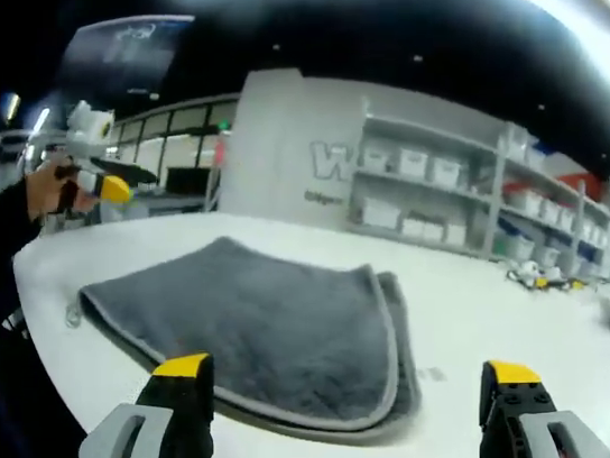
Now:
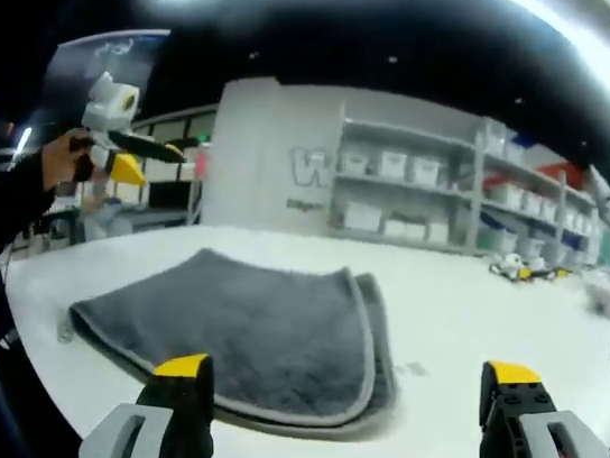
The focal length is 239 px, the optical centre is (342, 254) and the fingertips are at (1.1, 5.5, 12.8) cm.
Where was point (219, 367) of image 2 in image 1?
[233, 364]
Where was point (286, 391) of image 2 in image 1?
[306, 393]
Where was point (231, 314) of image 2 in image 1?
[247, 308]
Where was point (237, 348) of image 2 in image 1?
[253, 344]
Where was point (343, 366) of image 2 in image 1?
[365, 369]
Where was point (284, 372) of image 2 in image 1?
[303, 372]
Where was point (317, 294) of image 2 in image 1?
[336, 291]
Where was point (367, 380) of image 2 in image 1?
[390, 385]
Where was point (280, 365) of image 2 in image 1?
[300, 366]
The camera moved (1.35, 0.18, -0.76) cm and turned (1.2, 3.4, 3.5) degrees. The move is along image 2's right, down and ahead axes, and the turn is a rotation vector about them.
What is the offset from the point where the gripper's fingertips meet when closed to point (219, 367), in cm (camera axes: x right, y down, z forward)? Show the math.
Match in image 1: (233, 364)
Lens distortion: too large to triangulate
Depth ≈ 16.2 cm
Right of the camera ≈ -10.2 cm
Down from the camera ≈ 9.3 cm
Offset = (right, down, depth) − fingertips = (-10.2, 9.3, 16.2) − (1.1, 5.5, 12.8) = (-11.3, 3.8, 3.4) cm
Between the fingers? no
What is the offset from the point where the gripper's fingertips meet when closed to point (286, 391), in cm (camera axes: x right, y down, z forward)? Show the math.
Match in image 1: (306, 393)
Lens distortion: too large to triangulate
Depth ≈ 14.8 cm
Right of the camera ≈ -4.0 cm
Down from the camera ≈ 9.8 cm
Offset = (right, down, depth) − fingertips = (-4.0, 9.8, 14.8) − (1.1, 5.5, 12.8) = (-5.1, 4.3, 2.0) cm
Between the fingers? no
